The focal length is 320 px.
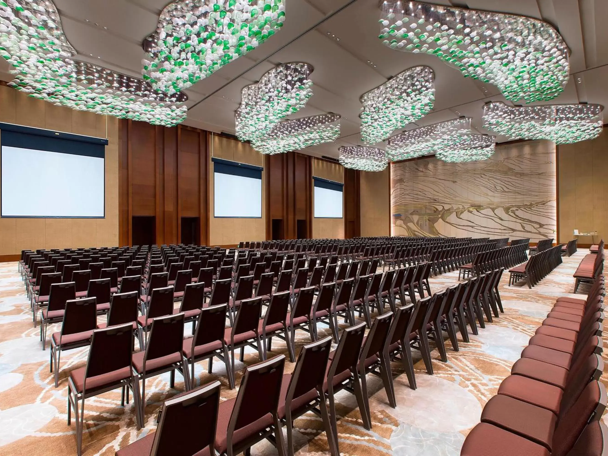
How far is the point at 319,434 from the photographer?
237 centimetres

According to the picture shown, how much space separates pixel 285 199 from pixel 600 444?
21076 mm

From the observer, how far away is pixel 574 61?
32.8 ft

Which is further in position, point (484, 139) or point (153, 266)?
point (484, 139)

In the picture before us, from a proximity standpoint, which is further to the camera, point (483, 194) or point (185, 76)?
point (483, 194)

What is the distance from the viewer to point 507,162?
20.3 meters

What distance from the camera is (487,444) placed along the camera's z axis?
1.60 metres

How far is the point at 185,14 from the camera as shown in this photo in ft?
20.1

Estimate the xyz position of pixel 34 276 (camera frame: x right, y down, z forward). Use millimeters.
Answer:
(-5144, 929, 6378)

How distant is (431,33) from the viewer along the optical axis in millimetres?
6444

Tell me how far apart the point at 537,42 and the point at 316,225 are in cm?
1788

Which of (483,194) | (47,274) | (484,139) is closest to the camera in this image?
(47,274)

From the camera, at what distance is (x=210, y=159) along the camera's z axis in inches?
705

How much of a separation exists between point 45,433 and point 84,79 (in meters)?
8.55

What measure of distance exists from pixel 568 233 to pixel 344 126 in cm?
1448

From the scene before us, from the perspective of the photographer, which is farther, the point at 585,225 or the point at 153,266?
the point at 585,225

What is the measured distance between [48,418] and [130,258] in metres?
5.56

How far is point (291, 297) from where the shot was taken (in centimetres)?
587

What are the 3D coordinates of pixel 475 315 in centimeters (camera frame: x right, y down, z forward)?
(282, 143, 523)

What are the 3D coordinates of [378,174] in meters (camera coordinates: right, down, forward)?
(6.21, -4.39, 26.69)

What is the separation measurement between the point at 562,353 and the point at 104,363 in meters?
3.63

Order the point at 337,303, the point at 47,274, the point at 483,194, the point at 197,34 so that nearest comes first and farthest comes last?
the point at 337,303 → the point at 47,274 → the point at 197,34 → the point at 483,194

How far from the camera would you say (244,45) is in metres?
6.23
